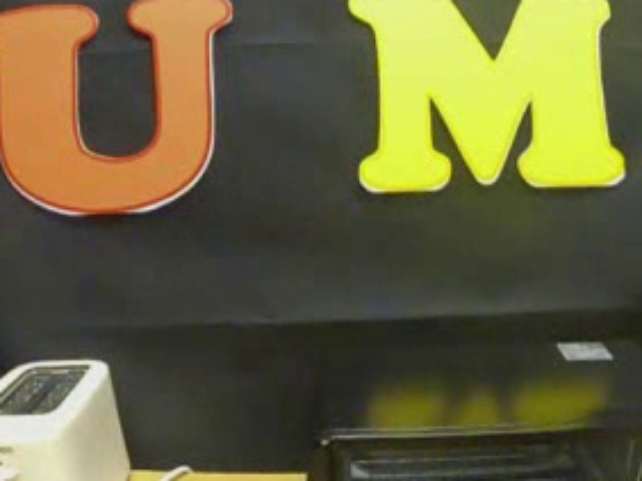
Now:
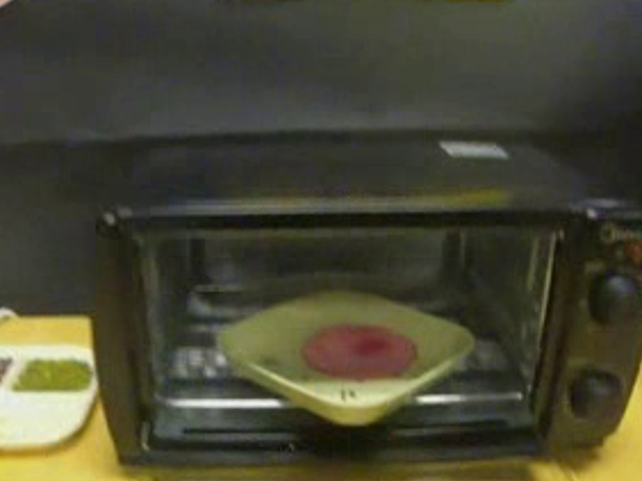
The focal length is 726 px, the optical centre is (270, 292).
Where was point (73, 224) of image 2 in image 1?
[241, 395]
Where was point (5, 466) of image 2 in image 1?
out of view
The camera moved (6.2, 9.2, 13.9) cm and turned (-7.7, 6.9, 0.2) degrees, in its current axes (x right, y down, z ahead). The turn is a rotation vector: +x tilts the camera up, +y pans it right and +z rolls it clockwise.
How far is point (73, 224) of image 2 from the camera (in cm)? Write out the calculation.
In image 1: (241, 395)
Lens distortion: too large to triangulate
Depth: about 70.0 cm
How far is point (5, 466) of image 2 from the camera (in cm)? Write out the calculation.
In image 1: out of view, so can't triangulate
Depth: about 44.7 cm
